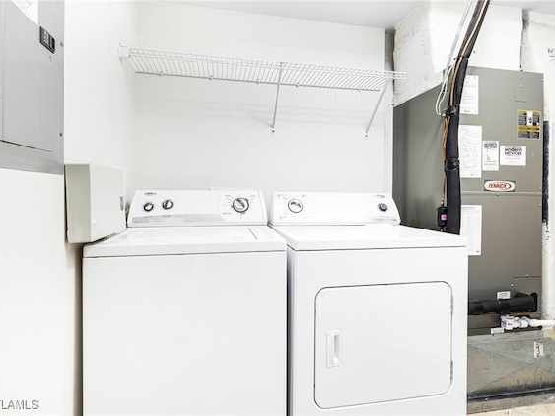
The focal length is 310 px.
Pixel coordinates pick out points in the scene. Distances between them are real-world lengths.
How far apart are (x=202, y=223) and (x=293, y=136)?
0.96 meters

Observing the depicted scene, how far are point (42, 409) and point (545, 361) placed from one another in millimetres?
2715

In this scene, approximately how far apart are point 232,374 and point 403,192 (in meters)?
1.75

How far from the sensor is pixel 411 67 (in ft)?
7.16

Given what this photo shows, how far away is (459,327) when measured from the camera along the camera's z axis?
4.46 feet

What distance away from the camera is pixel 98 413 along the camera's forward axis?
43.0 inches

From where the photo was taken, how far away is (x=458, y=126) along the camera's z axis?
71.5 inches

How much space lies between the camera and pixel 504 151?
191 centimetres

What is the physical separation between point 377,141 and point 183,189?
1.50 meters

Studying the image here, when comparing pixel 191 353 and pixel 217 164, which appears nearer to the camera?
pixel 191 353

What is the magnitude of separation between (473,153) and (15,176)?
2.13m

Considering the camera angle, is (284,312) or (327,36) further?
(327,36)

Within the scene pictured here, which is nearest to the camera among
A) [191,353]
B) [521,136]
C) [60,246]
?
[60,246]

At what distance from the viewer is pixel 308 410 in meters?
1.22

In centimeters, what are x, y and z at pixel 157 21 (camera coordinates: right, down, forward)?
(-80, -125, 213)

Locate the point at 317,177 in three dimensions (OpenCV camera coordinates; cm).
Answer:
(30, -23, 235)

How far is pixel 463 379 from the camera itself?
1.37 metres

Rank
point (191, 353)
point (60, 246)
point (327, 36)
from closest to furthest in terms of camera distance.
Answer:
point (60, 246) → point (191, 353) → point (327, 36)

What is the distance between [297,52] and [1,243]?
217 centimetres

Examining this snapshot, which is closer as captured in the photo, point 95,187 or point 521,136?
point 95,187

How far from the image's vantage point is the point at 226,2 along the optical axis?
216 cm

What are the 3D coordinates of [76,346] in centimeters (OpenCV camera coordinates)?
(-69, 48, 110)

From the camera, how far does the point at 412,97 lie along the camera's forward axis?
86.3 inches
